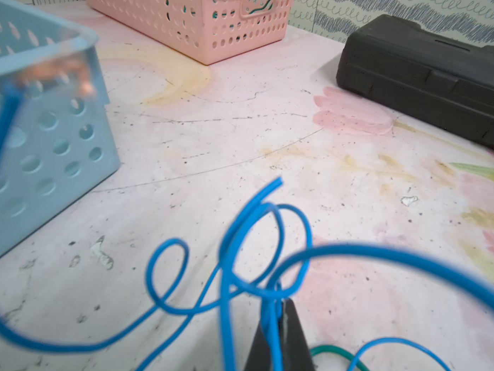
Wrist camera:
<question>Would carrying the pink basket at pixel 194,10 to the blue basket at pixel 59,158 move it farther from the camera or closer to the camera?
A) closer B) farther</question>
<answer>A</answer>
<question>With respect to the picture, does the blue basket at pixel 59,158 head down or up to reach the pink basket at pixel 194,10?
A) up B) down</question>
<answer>A</answer>
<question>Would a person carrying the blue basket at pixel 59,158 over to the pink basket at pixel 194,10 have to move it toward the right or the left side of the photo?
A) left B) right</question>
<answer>B</answer>
